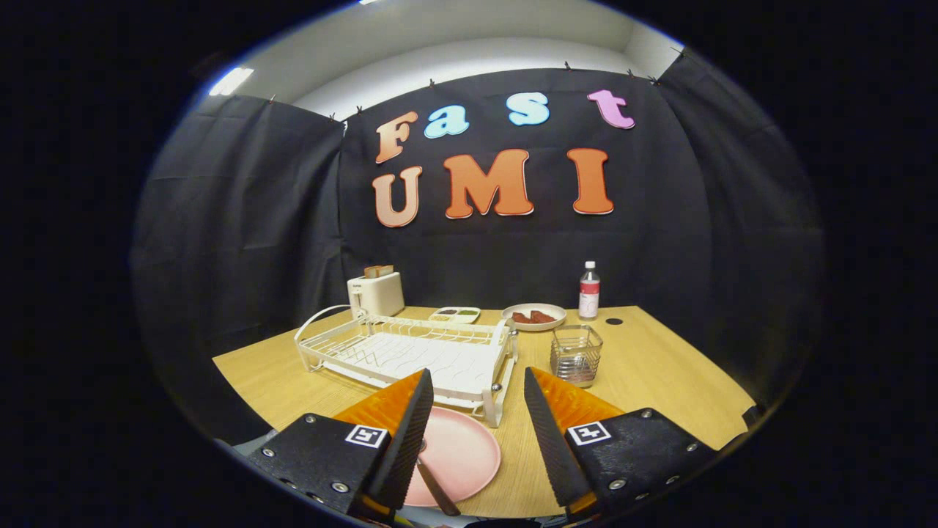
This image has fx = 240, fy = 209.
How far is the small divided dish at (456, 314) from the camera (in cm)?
77.0
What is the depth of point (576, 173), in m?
0.738
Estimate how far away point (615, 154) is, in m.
0.675
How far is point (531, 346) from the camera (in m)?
0.514
